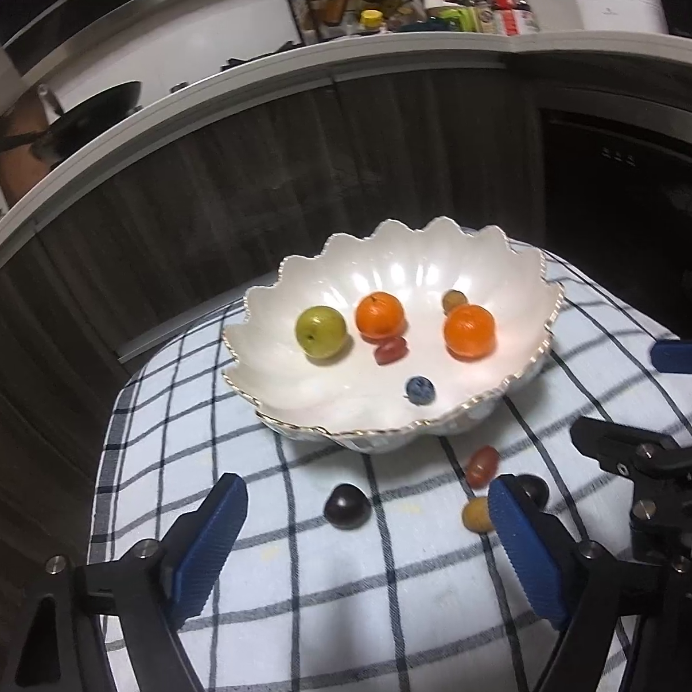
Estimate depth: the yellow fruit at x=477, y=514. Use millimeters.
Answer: 188 mm
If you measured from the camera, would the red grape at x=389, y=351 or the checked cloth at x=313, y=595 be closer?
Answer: the checked cloth
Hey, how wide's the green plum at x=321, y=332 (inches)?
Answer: 2 in
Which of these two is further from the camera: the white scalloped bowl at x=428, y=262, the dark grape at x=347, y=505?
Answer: the white scalloped bowl
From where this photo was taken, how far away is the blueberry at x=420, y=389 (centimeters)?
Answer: 26 cm
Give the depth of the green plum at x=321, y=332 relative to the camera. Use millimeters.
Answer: 304 mm
